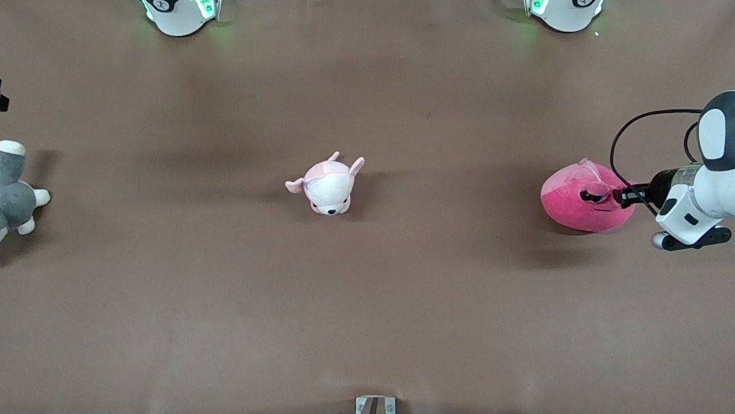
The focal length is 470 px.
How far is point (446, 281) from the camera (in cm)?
104.9
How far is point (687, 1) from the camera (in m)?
1.31
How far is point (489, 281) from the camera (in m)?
1.05
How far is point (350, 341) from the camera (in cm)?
101.0
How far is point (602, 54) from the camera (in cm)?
124.9
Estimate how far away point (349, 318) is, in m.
1.02
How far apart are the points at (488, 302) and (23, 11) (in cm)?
146.6
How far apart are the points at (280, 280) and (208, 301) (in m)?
0.16
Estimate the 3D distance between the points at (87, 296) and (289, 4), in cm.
89.4
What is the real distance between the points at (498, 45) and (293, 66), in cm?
54.8
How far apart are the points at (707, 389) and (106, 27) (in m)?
1.68
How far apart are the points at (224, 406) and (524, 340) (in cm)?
63.7
